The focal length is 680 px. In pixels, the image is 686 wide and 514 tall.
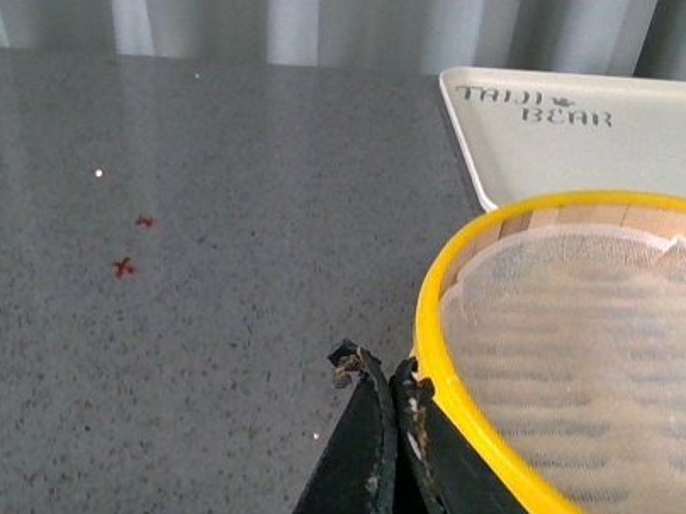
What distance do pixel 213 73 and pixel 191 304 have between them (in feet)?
1.13

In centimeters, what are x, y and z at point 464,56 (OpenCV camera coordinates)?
(11.7, -19.4, 66.0)

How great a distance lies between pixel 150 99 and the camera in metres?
0.57

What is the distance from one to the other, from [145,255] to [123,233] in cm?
2.8

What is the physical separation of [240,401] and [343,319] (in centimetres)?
7.5

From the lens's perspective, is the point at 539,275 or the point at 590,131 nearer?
the point at 539,275

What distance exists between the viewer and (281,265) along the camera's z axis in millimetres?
383

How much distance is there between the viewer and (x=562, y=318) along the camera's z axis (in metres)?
0.32

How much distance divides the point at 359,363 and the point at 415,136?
1.406 ft

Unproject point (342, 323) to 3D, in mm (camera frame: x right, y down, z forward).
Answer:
(-1, 34, 347)

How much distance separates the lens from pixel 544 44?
0.69m

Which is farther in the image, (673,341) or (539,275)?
(539,275)

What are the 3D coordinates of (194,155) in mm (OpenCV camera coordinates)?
(-108, -74, 488)

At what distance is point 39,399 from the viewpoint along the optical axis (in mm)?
287

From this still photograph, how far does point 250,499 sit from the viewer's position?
0.26 metres

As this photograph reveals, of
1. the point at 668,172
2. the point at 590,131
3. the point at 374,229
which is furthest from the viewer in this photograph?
the point at 590,131

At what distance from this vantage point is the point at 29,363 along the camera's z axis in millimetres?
304

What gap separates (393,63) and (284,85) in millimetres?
126

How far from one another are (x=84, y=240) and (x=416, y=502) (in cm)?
35.2

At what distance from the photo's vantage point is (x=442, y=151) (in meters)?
0.52

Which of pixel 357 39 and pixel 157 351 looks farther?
pixel 357 39

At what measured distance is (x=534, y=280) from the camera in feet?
1.09

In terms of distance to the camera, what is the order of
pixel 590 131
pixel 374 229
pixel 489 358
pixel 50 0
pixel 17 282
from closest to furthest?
pixel 489 358 → pixel 17 282 → pixel 374 229 → pixel 590 131 → pixel 50 0
